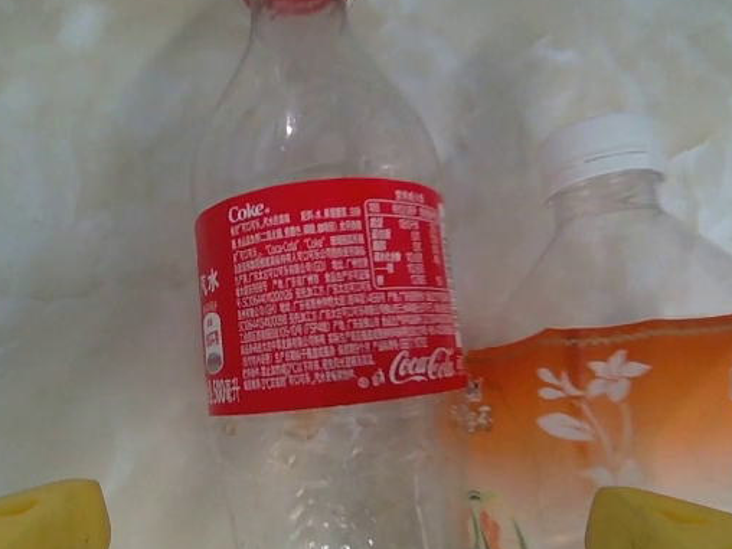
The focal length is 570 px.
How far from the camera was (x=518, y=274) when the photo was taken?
192 mm

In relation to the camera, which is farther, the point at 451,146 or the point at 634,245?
the point at 451,146

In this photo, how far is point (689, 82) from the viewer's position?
22.5 centimetres

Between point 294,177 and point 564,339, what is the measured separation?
0.066m

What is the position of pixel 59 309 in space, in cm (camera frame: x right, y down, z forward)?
(-8.6, 1.0, 15.5)

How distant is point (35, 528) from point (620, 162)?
0.145 m

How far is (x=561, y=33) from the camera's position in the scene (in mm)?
215

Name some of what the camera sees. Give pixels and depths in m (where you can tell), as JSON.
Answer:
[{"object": "clear Coke bottle", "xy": [324, 294]}, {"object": "orange-labelled bottle", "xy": [657, 417], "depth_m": 0.107}]

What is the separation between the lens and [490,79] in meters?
0.204

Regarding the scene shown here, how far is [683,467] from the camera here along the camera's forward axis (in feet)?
0.341

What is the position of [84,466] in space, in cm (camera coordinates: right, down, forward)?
(-7.7, 5.2, 14.8)

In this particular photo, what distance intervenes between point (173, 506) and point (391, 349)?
86 mm

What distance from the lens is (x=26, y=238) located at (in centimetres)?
15.6

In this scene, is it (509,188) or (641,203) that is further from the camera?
(509,188)

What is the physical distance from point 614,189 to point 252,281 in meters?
0.096

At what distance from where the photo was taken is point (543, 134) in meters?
0.205

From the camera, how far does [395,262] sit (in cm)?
11.6

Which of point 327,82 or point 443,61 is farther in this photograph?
point 443,61
